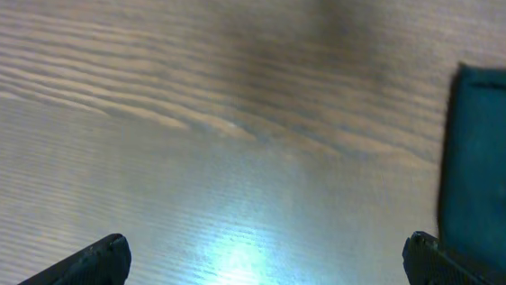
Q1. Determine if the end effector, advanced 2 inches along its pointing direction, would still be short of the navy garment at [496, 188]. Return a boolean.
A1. true

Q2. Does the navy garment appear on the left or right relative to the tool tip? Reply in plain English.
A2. It's right for the navy garment.

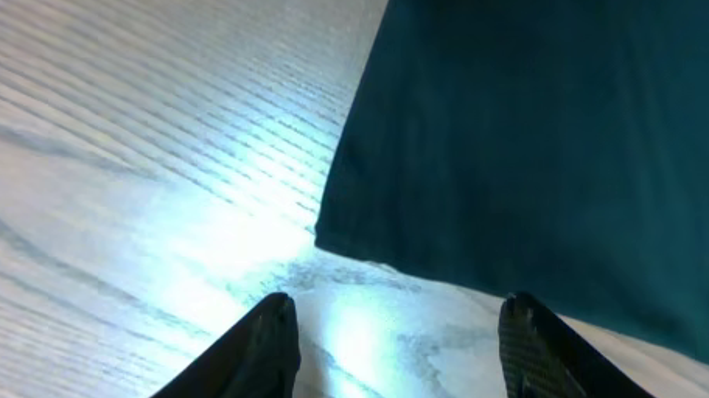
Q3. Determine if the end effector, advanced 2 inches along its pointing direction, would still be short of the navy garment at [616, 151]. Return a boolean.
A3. true

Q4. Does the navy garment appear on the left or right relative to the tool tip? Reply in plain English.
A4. It's right for the navy garment.

